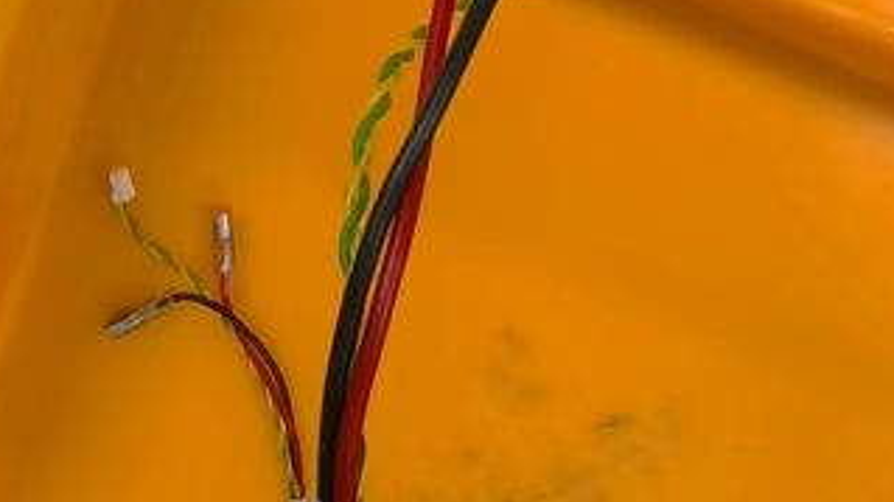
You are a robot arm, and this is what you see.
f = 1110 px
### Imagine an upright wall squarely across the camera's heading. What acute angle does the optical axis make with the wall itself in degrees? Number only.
19

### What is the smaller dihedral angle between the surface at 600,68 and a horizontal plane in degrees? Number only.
4

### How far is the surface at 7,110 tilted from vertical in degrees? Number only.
0

